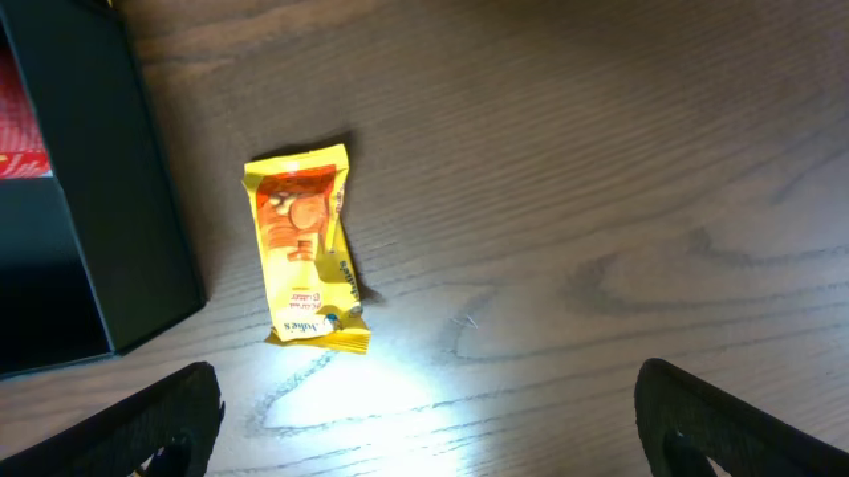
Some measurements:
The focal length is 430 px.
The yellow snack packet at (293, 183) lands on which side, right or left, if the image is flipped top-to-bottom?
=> Left
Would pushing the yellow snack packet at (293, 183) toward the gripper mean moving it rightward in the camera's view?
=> Yes
